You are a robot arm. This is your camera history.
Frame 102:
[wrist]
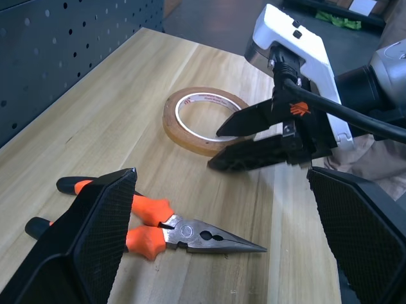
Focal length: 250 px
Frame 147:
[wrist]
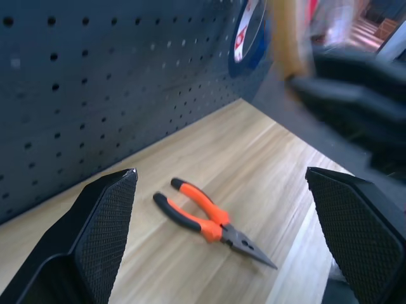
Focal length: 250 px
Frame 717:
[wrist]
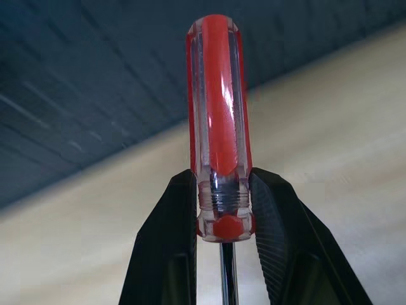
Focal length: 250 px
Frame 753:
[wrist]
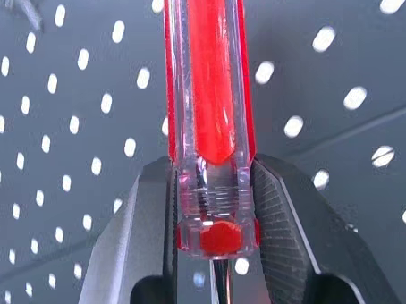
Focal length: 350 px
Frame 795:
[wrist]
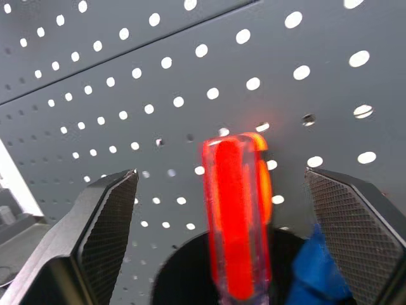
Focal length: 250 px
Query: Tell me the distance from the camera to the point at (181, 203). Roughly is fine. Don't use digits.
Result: eight inches
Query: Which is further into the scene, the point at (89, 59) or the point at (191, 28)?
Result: the point at (89, 59)
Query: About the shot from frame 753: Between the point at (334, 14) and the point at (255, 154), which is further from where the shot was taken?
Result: the point at (334, 14)
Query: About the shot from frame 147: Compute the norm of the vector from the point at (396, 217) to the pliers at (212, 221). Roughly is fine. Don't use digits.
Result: ten inches
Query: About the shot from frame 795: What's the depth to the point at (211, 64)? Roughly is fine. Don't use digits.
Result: six inches
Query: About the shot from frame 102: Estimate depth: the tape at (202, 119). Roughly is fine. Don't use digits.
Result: eleven inches
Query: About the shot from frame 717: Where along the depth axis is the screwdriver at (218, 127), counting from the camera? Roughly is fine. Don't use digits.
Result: four inches
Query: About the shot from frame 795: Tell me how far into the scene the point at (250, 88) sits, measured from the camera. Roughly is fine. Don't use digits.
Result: six inches
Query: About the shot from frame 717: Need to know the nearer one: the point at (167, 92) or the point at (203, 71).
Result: the point at (203, 71)
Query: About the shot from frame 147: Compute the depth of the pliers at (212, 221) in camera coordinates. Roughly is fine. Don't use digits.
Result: twelve inches
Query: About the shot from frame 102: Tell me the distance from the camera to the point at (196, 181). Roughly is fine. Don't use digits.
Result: nine inches
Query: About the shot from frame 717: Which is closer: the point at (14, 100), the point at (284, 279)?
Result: the point at (284, 279)
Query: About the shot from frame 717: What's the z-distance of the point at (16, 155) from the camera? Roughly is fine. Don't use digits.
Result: eleven inches
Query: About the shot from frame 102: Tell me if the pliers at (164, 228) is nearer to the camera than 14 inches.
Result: yes
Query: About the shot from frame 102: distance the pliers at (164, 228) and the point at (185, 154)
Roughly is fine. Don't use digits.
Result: three inches
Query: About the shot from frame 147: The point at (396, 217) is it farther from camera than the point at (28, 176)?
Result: no
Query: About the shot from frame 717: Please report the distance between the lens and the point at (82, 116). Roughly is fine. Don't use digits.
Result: ten inches
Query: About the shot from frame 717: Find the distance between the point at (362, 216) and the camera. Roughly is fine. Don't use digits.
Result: seven inches
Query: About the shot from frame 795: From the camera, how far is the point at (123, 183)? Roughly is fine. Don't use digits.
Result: three inches
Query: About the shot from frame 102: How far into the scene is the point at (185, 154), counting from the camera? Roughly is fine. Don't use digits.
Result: ten inches
